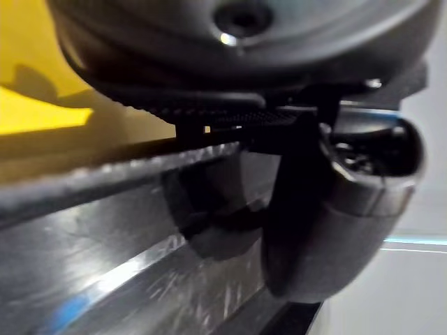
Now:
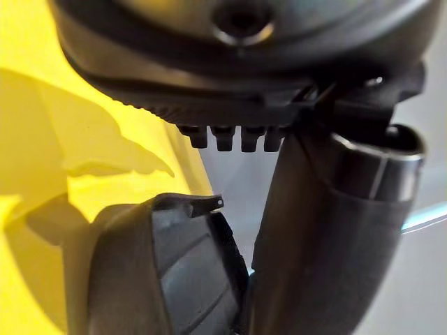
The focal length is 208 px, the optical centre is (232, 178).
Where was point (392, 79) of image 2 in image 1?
on the gripper
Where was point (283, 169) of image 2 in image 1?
on the gripper
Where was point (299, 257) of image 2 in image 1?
on the gripper
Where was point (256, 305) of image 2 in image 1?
on the gripper
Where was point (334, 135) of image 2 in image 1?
on the gripper
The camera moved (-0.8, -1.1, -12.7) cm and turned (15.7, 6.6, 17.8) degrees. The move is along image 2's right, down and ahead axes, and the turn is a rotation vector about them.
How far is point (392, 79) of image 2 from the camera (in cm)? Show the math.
In image 1: it moves with the camera, so can't triangulate
Depth ≈ 4.9 cm
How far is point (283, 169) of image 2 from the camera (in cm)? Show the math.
In image 1: it moves with the camera, so can't triangulate
Depth ≈ 6.3 cm
